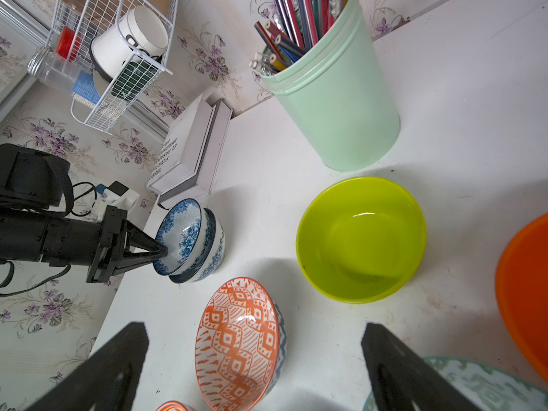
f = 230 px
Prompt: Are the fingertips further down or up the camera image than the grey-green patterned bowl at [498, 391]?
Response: Up

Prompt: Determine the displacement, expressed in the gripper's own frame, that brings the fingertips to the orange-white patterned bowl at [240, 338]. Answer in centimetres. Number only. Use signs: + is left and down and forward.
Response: +1.3, +17.2, +11.9

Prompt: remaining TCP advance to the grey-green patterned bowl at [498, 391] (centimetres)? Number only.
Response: 0.8

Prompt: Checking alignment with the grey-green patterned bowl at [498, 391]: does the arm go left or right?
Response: right

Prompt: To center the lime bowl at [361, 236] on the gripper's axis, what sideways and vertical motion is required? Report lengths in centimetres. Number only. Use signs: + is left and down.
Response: -11.4, +4.7

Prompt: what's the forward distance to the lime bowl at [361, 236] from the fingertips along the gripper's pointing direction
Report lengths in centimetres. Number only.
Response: 13.9

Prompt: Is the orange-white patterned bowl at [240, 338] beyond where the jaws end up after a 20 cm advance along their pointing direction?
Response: No

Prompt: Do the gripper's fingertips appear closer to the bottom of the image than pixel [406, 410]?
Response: No

